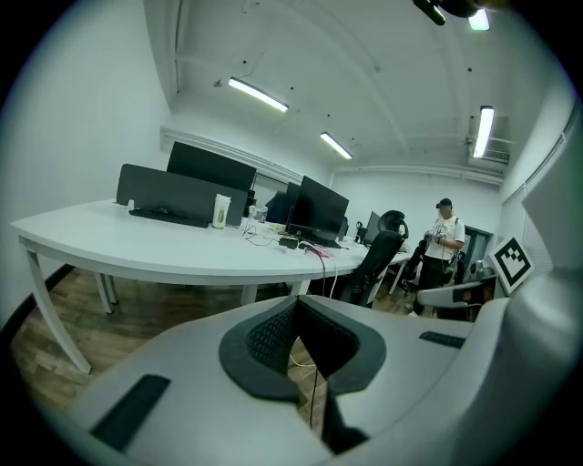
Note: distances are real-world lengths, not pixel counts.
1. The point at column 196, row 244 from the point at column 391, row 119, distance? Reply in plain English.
From the point at column 196, row 244 to the point at column 391, row 119 it is 390.3 centimeters.
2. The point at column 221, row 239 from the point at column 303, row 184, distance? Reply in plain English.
From the point at column 221, row 239 to the point at column 303, row 184 it is 63.2 centimeters.
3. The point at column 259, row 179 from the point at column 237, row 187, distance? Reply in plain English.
From the point at column 259, row 179 to the point at column 237, row 187 it is 333.1 centimeters.
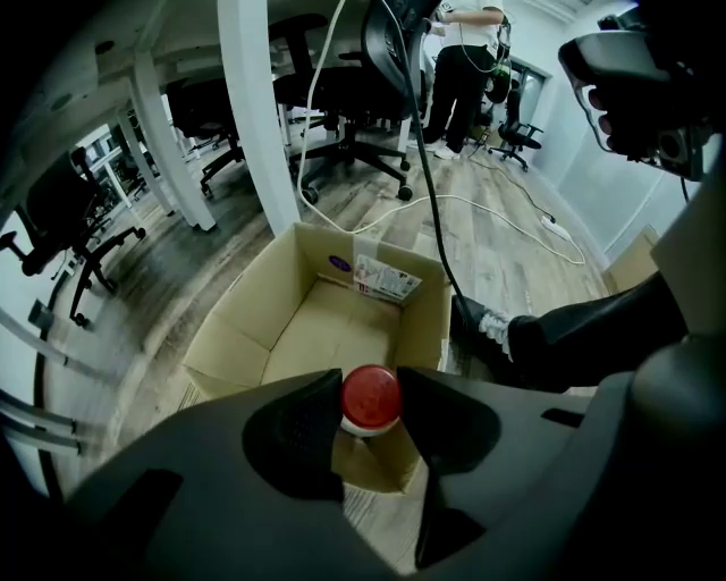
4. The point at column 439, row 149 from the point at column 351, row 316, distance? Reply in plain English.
From the point at column 439, row 149 to the point at column 351, row 316 it is 164.5 centimeters.
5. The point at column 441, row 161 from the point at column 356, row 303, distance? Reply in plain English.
From the point at column 441, row 161 to the point at column 356, row 303 it is 136.5 centimeters.
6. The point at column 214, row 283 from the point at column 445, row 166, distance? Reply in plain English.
From the point at column 214, row 283 to the point at column 445, row 166 it is 145.0 centimeters.
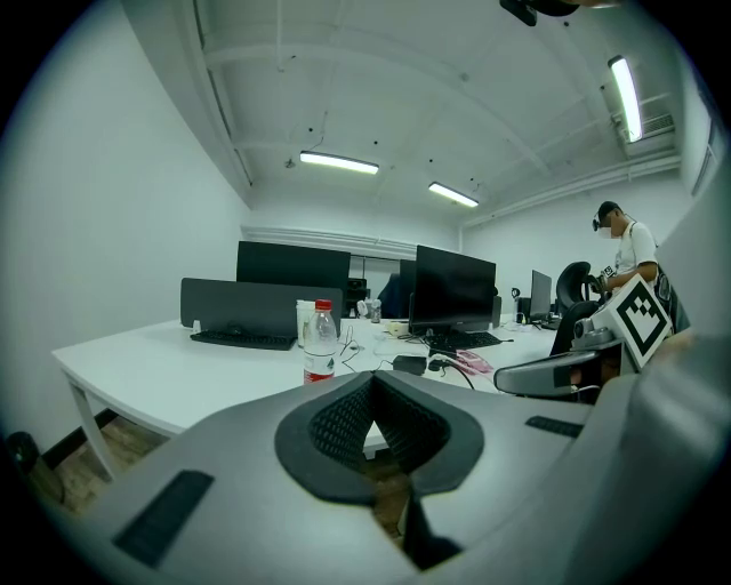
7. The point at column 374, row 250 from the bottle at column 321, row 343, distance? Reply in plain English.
From the point at column 374, row 250 to the bottle at column 321, row 343 it is 362.6 centimeters.
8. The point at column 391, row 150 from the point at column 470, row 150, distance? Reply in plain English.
From the point at column 391, row 150 to the point at column 470, row 150 it is 139.7 centimeters.
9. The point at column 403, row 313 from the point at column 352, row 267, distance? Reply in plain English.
From the point at column 403, row 313 to the point at column 352, row 267 it is 318.3 centimeters.
